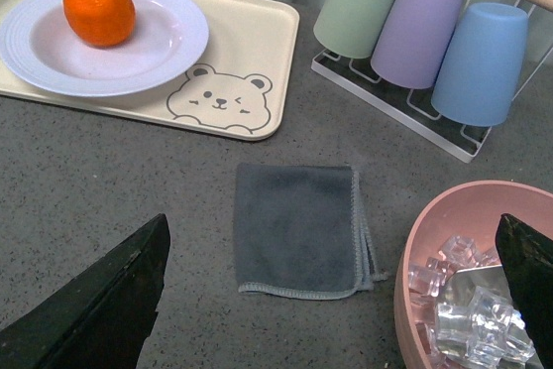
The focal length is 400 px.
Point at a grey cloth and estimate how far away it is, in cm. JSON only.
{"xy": [302, 242], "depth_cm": 34.3}
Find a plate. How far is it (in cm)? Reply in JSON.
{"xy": [40, 49], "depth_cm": 43.3}
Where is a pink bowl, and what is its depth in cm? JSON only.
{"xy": [469, 209], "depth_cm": 31.5}
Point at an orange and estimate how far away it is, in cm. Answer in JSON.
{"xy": [99, 11], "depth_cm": 43.8}
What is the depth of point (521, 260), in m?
0.09
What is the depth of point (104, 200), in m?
0.35
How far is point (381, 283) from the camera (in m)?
0.34
